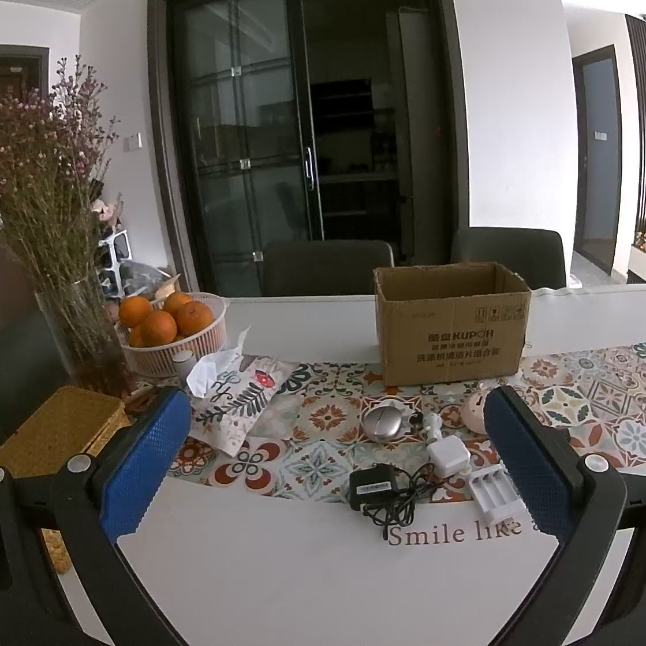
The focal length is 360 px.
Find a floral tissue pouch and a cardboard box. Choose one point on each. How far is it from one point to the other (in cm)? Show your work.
Floral tissue pouch: at (243, 391), depth ≈ 48.0 cm
Cardboard box: at (455, 321), depth ≈ 49.3 cm
Gap across the image ≈ 32.0 cm
Depth gap = 49.3 − 48.0 = 1.3 cm
Total distance = √(gap across the image² + depth gap²) = √(32.0² + 1.3²) = 32.0 cm
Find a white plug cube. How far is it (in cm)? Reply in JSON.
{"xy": [448, 454], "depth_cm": 37.3}
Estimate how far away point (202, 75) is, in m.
1.55
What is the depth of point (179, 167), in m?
1.73
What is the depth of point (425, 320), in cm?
49.4
